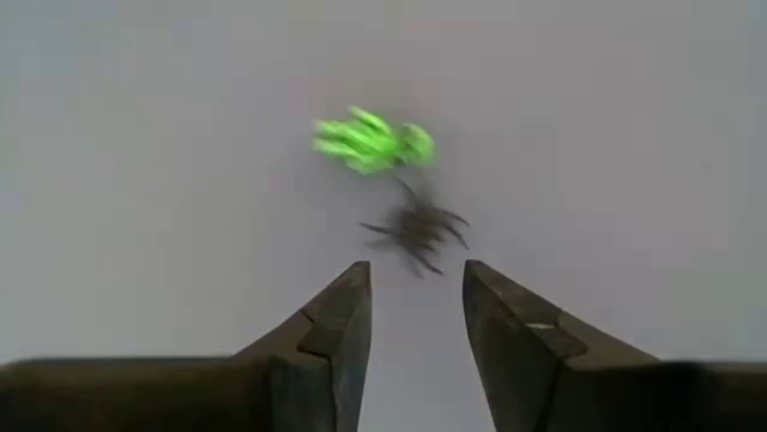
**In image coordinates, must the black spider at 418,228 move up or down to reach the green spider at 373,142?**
Up

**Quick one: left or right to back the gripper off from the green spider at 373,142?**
Right

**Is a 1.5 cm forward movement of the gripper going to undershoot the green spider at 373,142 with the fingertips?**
Yes

